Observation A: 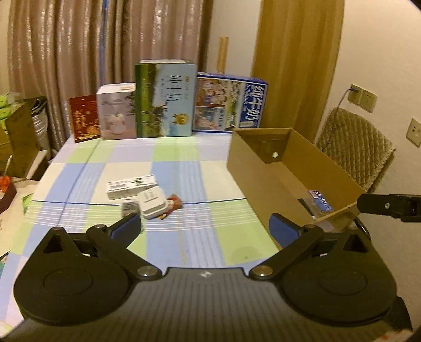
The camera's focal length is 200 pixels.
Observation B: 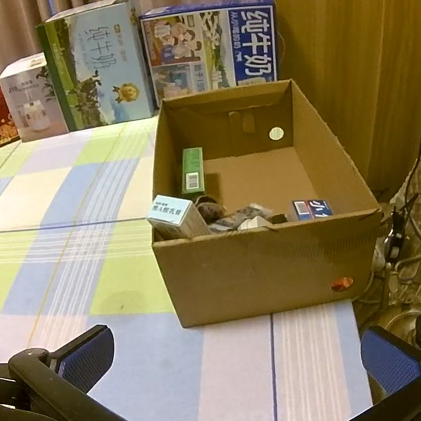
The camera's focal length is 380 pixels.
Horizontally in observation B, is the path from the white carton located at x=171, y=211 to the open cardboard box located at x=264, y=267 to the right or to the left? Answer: right
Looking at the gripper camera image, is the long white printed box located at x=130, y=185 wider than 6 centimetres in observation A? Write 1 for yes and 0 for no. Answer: 0
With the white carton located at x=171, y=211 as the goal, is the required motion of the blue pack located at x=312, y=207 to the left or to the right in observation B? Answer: left
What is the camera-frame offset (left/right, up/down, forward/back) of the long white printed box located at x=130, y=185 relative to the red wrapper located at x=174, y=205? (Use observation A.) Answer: left by 10.8 centimetres; up by 4.2 centimetres; forward by 1.2 centimetres
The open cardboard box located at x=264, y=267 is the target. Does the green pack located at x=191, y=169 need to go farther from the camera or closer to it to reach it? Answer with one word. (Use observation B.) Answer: closer
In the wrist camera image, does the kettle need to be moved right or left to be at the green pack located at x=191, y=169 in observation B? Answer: left
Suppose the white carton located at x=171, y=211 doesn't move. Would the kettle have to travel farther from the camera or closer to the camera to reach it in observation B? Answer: closer
